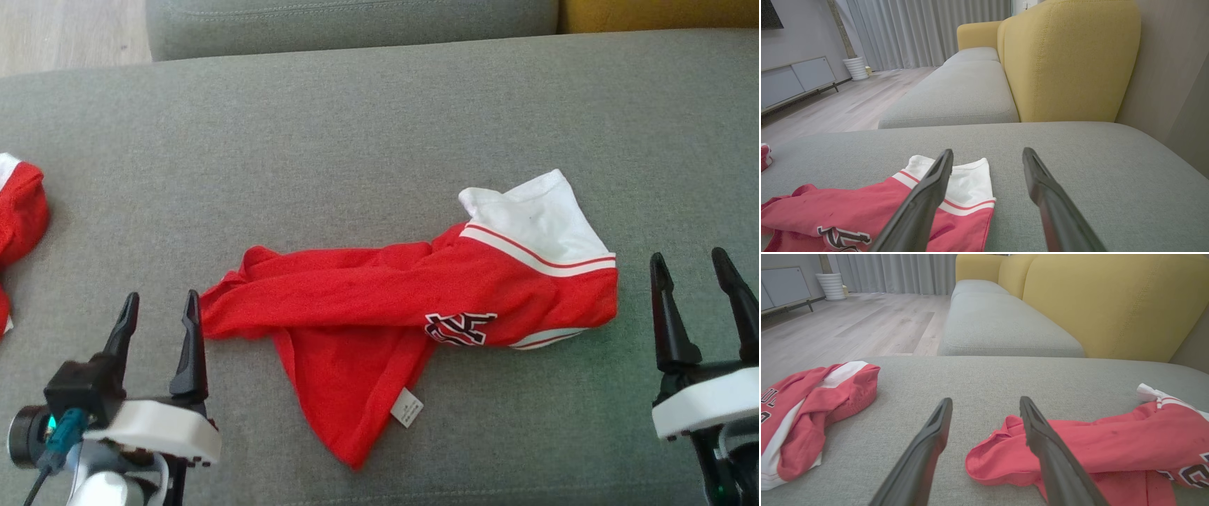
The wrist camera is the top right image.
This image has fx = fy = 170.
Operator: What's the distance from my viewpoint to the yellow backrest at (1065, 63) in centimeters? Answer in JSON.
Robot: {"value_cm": 47.7}
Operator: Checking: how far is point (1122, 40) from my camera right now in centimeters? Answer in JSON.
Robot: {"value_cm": 44.0}
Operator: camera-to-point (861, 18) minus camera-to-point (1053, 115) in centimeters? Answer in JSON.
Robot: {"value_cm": 261.4}
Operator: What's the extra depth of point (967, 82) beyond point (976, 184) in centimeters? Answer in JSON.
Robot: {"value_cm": 60.4}
